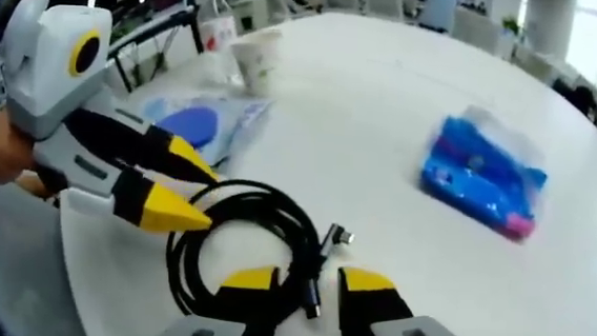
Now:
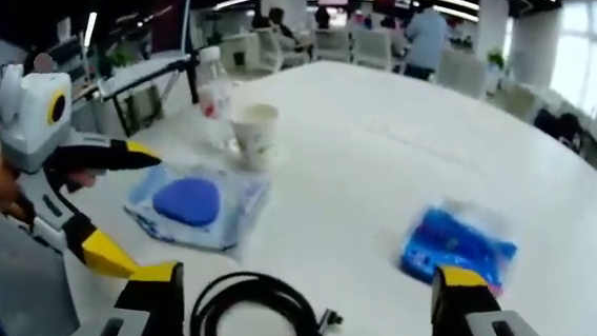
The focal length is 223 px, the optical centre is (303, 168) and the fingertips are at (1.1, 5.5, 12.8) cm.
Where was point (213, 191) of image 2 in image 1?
[212, 116]
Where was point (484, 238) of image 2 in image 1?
[511, 161]
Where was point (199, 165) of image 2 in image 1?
[199, 97]
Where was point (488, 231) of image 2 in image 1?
[515, 153]
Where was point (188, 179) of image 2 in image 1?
[187, 109]
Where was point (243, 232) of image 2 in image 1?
[237, 147]
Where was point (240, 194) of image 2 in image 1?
[239, 115]
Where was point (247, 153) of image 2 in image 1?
[249, 78]
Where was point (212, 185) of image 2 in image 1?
[212, 112]
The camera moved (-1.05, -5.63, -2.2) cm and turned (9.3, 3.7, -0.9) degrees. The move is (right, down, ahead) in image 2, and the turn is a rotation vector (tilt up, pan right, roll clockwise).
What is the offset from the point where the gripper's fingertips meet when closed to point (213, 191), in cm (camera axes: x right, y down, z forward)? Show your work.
In image 1: (212, 116)
Lens distortion: too large to triangulate
Depth by eye ≈ 28.1 cm
Right of the camera ≈ -12.1 cm
Down from the camera ≈ 3.0 cm
From the fingertips = (right, down, depth) - fingertips = (-12.1, 3.0, 28.1) - (1.1, 5.5, 12.8) = (-13.2, -2.5, 15.3) cm
Would the fingertips close on that exact spot? no
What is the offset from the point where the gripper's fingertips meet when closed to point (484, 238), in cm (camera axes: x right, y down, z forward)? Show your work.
In image 1: (511, 161)
Lens distortion: too large to triangulate
Depth by eye ≈ 17.5 cm
Right of the camera ≈ 19.6 cm
Down from the camera ≈ 7.6 cm
From the fingertips = (right, down, depth) - fingertips = (19.6, 7.6, 17.5) - (1.1, 5.5, 12.8) = (18.5, 2.1, 4.7) cm
Would the fingertips close on that exact spot? no
